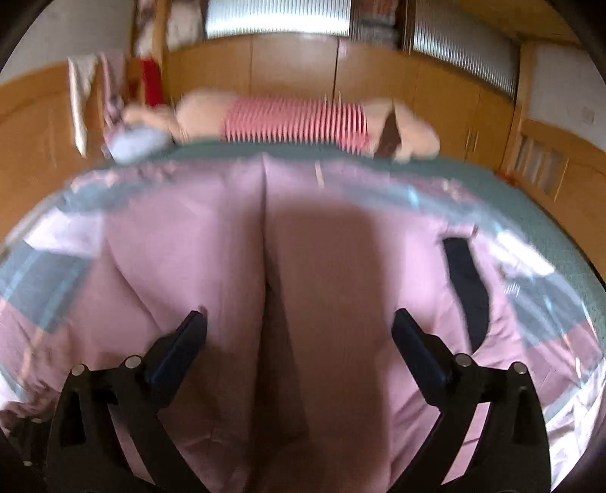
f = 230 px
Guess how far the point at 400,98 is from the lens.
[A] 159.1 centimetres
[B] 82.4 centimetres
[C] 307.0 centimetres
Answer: B
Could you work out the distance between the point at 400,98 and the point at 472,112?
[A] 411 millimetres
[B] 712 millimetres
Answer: A
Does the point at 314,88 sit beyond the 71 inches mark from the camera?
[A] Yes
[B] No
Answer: B
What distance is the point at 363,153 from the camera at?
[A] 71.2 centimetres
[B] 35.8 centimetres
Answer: A
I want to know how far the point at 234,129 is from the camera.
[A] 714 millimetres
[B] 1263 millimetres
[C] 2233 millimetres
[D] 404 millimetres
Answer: A
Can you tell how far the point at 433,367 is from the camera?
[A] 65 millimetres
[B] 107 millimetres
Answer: A
